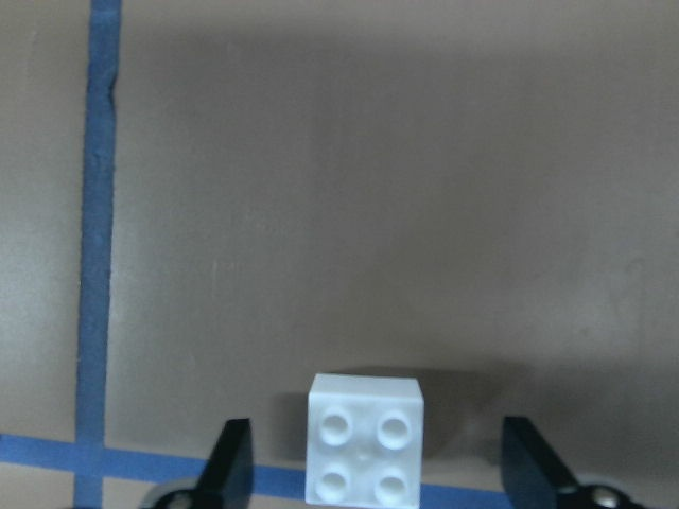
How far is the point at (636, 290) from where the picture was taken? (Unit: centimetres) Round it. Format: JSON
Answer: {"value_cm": 16}
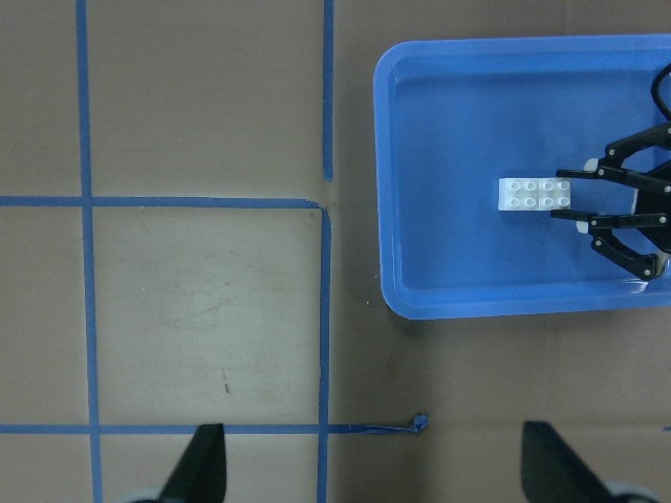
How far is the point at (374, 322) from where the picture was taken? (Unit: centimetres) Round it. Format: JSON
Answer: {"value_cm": 51}
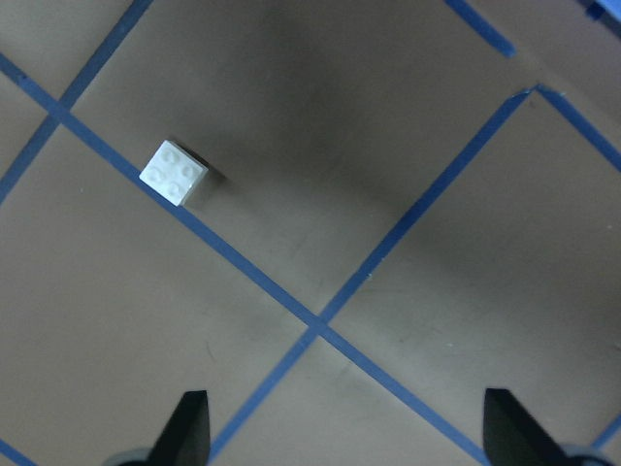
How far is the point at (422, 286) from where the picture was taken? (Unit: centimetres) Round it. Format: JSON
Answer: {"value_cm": 30}
